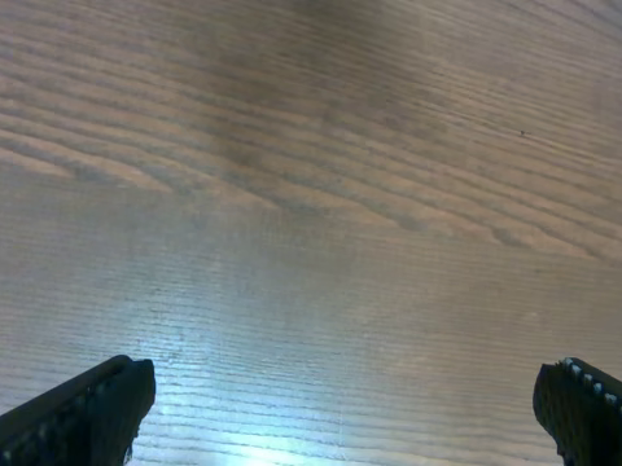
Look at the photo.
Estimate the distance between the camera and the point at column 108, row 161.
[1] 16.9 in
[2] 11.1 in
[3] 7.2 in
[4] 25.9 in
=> [2] 11.1 in
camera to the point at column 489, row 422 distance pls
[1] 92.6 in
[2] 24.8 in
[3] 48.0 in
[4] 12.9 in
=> [4] 12.9 in
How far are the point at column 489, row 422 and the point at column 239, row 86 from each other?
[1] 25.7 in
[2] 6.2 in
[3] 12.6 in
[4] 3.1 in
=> [3] 12.6 in
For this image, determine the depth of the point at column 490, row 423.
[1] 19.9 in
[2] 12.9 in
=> [2] 12.9 in
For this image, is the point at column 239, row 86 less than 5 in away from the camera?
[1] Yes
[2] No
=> [2] No
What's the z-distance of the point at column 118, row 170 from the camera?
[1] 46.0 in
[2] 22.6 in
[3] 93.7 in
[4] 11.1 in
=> [4] 11.1 in
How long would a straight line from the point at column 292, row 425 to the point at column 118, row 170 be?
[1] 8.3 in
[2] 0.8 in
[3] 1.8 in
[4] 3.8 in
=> [1] 8.3 in
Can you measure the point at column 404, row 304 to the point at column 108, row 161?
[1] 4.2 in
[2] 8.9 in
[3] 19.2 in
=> [2] 8.9 in
